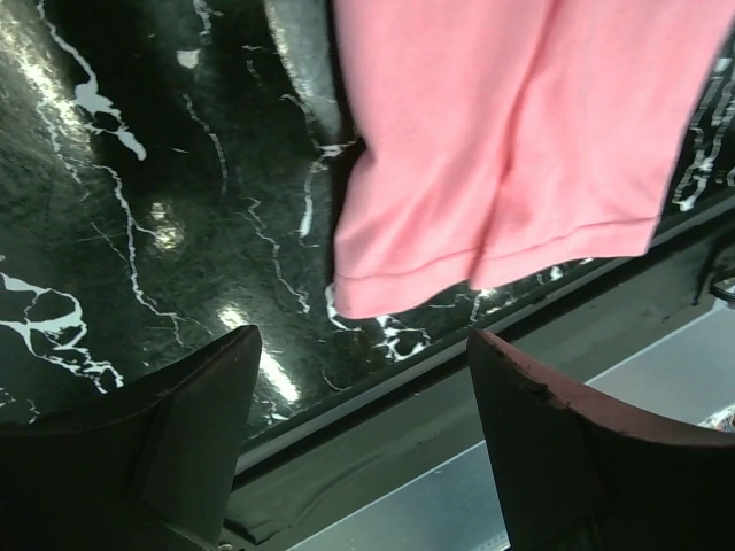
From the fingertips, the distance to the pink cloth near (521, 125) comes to 0.113 meters.
